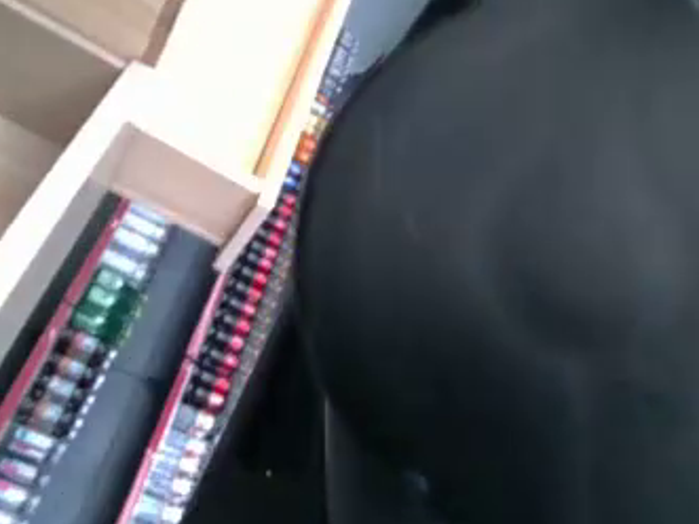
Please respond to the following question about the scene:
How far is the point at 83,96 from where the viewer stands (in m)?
0.762

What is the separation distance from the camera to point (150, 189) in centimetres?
85.0

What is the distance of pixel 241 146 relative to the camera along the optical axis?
92.3 cm

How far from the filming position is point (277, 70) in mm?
1048

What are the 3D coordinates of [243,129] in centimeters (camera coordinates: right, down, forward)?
(-13.7, -17.5, 94.4)

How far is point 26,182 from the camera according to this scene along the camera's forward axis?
758mm

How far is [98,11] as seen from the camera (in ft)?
2.318

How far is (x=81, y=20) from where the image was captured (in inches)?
28.24

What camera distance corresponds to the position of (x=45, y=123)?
31.29 inches

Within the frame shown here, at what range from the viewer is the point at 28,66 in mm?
750

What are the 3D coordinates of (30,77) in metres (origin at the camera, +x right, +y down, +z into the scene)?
(-0.332, -0.193, 0.759)

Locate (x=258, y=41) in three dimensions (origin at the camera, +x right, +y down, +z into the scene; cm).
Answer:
(-13.3, -33.4, 107.5)
